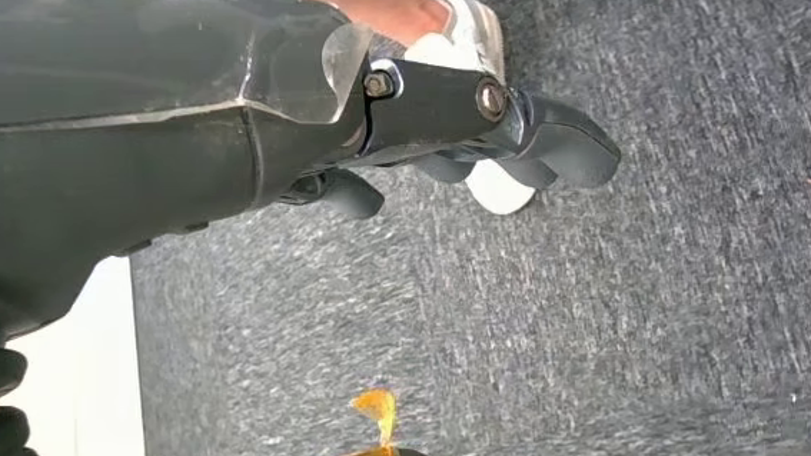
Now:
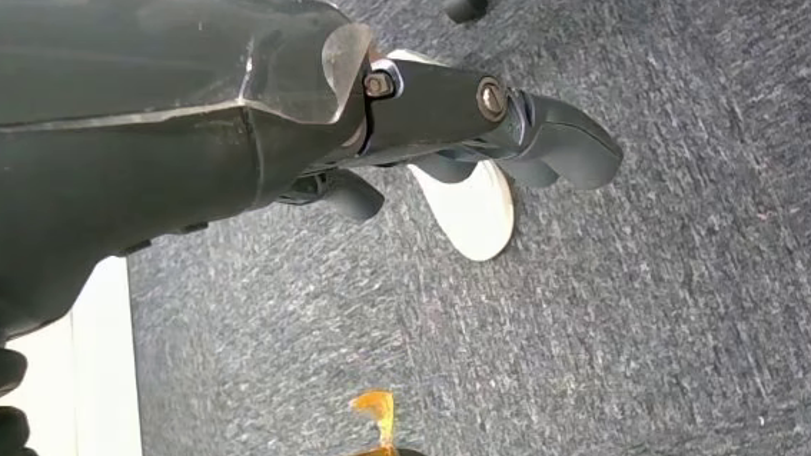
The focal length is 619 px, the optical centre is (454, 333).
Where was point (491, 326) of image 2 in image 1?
[509, 283]
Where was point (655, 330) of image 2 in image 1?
[686, 298]
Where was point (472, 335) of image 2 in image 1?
[489, 291]
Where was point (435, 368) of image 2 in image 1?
[448, 323]
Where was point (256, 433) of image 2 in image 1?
[258, 380]
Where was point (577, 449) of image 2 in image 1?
[594, 415]
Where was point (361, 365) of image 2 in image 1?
[369, 316]
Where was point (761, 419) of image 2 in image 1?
[793, 396]
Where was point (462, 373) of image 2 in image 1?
[477, 331]
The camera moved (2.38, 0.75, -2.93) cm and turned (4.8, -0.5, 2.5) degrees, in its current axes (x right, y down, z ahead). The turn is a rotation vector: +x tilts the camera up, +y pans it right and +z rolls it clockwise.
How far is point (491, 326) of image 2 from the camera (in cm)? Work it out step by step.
Same point in image 1: (509, 283)
Lens distortion: small
Corrected for the turn = (509, 283) rotated by (-4.8, 0.5, -2.5) degrees = (513, 332)
Disparity in x = 513 − 491 = 22 px
Pixels from centre = 513 − 454 = 59 px
Depth = (focal length × move right − pixels from centre × move ahead) / disparity = (619 × 2.38 − 59 × (-2.93)) / 22 = (1473.22 − (-172.87)) / 22 = 1646.09 / 22 = 74.8 cm
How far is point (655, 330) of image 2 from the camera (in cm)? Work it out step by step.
Same point in image 1: (686, 298)
Lens distortion: small
Corrected for the turn = (686, 298) rotated by (-4.8, 0.5, -2.5) degrees = (691, 340)
Disparity in x = 691 − 655 = 36 px
Pixels from centre = 691 − 454 = 237 px
Depth = (focal length × move right − pixels from centre × move ahead) / disparity = (619 × 2.38 − 237 × (-2.93)) / 36 = (1473.22 − (-694.41)) / 36 = 2167.63 / 36 = 60.2 cm
